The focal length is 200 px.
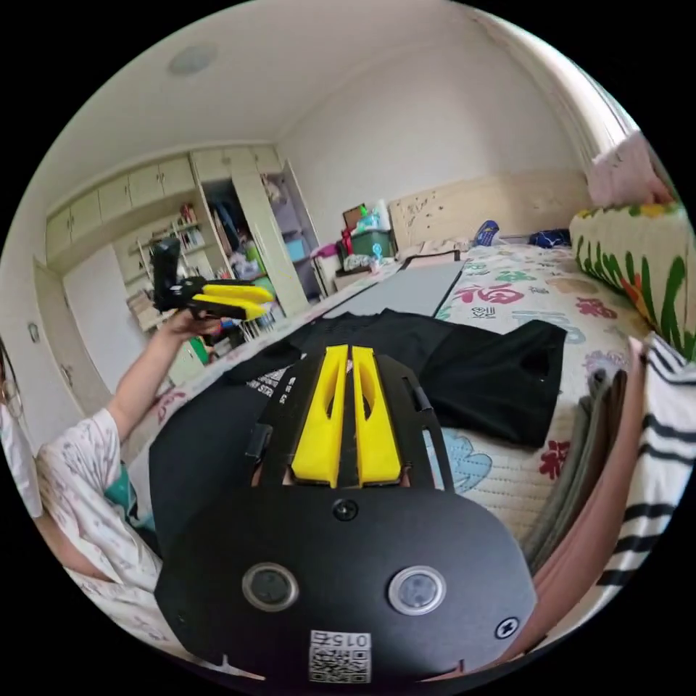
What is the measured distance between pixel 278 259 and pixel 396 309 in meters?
3.70

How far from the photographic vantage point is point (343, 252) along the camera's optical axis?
10.679ft

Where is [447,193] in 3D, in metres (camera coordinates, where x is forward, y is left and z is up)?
(2.126, -1.392, 2.241)

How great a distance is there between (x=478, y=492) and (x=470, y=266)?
4.897ft

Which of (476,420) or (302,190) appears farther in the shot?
(302,190)

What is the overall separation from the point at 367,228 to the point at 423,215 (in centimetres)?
86.7

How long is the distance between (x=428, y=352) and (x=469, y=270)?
102.6 cm

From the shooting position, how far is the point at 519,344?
1.155 feet

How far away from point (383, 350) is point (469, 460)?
13.96 inches

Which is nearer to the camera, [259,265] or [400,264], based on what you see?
[400,264]

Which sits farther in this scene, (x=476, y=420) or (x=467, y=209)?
(x=467, y=209)

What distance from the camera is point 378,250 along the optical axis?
2.67 m

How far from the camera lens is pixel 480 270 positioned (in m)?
1.08

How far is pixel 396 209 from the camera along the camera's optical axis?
2719 millimetres

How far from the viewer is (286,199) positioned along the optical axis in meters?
3.70

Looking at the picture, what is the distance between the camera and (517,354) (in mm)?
347

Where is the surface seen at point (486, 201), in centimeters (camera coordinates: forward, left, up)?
(185.6, -182.1, 199.1)

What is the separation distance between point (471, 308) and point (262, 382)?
76.9 centimetres

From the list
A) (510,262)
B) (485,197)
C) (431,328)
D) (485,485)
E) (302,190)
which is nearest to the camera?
(485,485)

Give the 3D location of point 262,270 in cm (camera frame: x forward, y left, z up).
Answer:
(361.3, 167.1, 162.7)

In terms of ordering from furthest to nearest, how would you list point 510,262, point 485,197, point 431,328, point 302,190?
1. point 302,190
2. point 485,197
3. point 510,262
4. point 431,328

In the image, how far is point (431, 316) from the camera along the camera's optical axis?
27.22 inches

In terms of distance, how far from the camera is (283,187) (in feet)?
11.65
